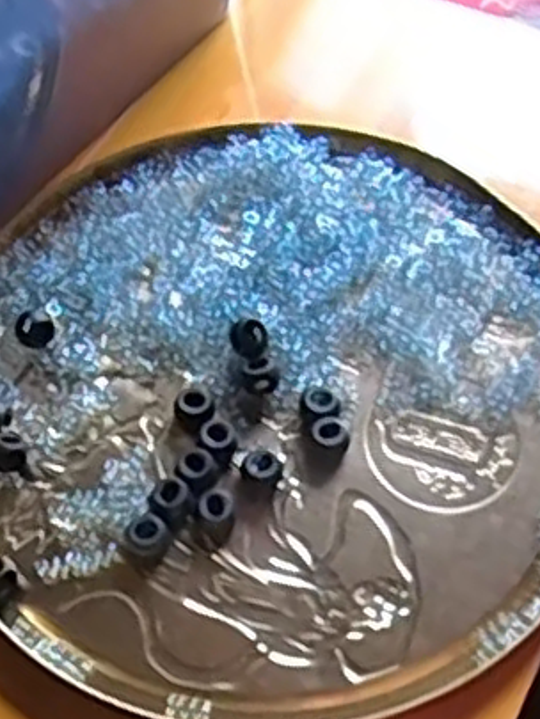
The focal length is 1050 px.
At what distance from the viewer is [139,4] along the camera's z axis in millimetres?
522

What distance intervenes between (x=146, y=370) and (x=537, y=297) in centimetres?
17.9

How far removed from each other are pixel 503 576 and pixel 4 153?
290 mm

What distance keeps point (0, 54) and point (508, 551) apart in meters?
0.307

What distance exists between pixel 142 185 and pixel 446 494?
0.216 metres

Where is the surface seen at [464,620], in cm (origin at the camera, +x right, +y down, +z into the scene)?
(7.5, 10.1, 41.2)

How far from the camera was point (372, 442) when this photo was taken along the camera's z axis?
44.8 centimetres

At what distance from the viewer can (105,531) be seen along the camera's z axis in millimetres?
425

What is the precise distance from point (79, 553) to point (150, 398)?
7.8 centimetres

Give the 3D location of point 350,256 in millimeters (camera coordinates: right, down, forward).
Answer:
(37, -48, 490)

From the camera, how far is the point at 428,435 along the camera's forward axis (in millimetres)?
453

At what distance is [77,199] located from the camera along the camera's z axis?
1.715 ft

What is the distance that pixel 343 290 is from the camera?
482mm

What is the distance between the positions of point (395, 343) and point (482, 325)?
40 mm

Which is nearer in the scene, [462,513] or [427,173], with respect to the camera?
[462,513]

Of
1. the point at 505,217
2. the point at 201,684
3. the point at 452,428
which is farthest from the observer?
the point at 505,217

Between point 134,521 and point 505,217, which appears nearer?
point 134,521

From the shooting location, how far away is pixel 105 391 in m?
0.463

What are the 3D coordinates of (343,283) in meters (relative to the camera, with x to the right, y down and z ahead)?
(0.033, -0.035, 0.483)

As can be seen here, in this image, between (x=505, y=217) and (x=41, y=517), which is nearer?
(x=41, y=517)

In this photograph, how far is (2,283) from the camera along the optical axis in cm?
49.5

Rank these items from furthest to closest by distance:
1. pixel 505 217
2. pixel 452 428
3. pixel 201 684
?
1. pixel 505 217
2. pixel 452 428
3. pixel 201 684

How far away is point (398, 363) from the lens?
1.529 ft
